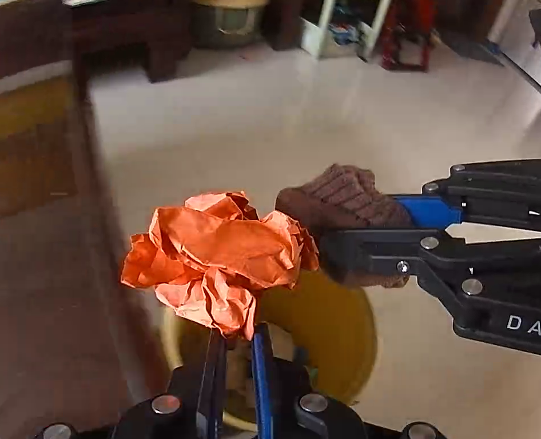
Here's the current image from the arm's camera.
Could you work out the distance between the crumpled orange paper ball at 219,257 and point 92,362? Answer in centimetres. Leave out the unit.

9.0

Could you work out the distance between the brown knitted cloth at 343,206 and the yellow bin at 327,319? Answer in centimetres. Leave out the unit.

44.3

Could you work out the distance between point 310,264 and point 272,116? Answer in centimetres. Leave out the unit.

108.0

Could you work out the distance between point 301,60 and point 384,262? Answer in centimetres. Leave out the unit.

151.3

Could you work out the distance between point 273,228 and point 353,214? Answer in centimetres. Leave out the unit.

4.5

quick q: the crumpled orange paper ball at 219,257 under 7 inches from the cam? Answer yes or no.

yes

